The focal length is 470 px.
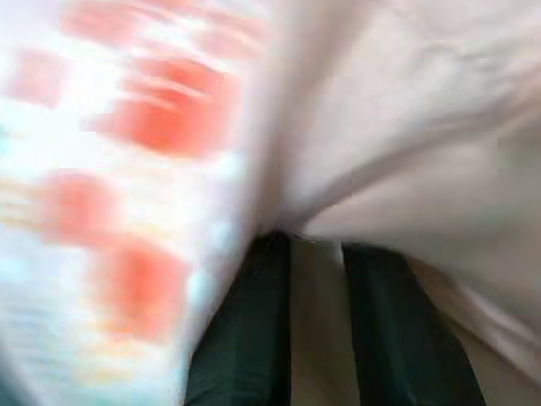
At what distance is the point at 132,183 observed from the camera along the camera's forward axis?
0.092m

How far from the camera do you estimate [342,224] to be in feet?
0.253

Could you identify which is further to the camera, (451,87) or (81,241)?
(81,241)

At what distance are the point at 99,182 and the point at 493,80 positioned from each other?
3.01 inches

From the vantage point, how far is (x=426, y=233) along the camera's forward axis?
7.8 cm

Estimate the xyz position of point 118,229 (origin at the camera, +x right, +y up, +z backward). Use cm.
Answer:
(-3.0, -0.5, -9.4)

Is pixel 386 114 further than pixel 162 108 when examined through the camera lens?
No

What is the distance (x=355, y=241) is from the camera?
0.079m

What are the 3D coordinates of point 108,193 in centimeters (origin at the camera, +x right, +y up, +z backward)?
(-3.3, 0.2, -9.6)

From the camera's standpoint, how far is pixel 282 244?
8.0 cm

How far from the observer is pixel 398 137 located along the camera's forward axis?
7.1cm

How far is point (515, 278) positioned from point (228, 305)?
0.048 meters

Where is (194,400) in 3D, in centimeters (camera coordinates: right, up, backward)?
(-1.0, -2.6, -6.4)

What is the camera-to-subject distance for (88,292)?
98mm

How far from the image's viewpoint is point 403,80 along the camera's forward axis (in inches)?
2.80

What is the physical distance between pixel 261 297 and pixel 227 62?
0.045 meters

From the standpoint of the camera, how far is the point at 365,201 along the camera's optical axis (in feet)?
0.249

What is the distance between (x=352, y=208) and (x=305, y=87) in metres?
0.022
